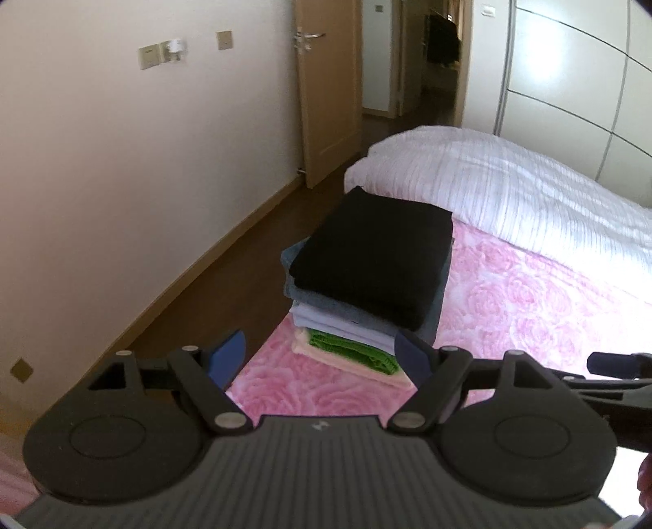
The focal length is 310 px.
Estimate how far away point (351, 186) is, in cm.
96.1
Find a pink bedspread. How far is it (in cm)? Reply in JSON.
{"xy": [508, 296], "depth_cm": 64.2}
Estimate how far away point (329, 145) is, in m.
2.01
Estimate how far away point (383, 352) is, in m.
0.45
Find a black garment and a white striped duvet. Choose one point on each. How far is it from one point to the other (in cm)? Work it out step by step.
Black garment: pixel (377, 256), depth ≈ 45.3 cm
White striped duvet: pixel (501, 188), depth ≈ 74.5 cm
Gap in the image plane ≈ 48.2 cm
Depth gap = 74.5 - 45.3 = 29.2 cm
Total distance = √(gap in the image plane² + depth gap²) = √(48.2² + 29.2²) = 56.4 cm
